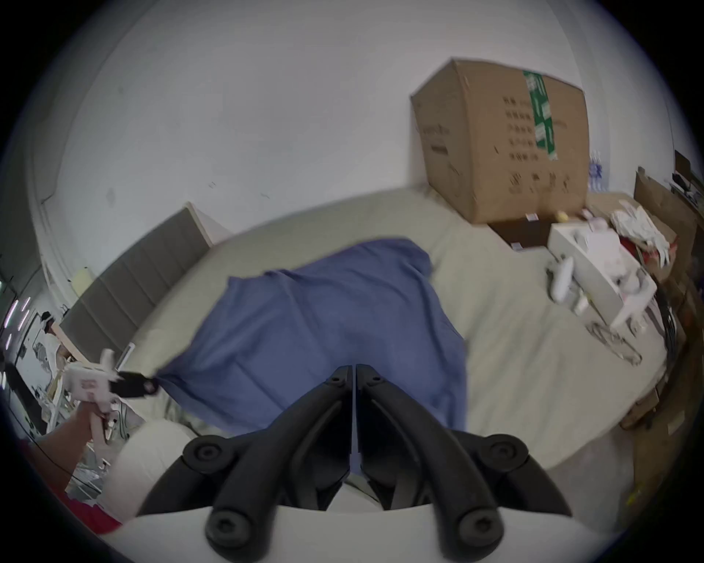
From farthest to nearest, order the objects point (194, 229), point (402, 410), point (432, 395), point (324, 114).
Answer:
point (194, 229), point (324, 114), point (432, 395), point (402, 410)

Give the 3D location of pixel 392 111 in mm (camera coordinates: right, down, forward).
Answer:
(202, -844, 798)

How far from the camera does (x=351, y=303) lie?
410mm

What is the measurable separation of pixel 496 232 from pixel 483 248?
10.8 cm

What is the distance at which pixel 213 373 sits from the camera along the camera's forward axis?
35.2 cm

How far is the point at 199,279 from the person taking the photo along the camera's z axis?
0.821 metres

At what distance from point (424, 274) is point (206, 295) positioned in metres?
0.730

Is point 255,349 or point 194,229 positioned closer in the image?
point 255,349

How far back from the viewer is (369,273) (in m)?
0.463

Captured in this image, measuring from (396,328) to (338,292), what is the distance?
0.164 m

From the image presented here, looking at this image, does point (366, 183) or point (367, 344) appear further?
point (366, 183)

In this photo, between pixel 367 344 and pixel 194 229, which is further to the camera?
pixel 194 229

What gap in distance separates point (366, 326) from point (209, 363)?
14.37 inches

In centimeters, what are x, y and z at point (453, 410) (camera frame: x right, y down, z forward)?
(12.5, 15.9, 20.5)

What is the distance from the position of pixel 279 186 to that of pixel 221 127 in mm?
543

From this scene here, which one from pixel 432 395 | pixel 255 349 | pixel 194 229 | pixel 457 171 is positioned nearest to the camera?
pixel 432 395

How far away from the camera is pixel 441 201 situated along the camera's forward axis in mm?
741

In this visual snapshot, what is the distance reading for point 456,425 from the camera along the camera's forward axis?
7.45 inches

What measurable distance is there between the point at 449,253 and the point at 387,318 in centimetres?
24.5

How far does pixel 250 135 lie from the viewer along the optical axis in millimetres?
879

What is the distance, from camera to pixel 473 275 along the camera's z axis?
0.385 meters

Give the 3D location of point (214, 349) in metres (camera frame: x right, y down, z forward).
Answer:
(-0.324, 0.161, 0.407)

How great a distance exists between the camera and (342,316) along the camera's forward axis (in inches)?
15.36
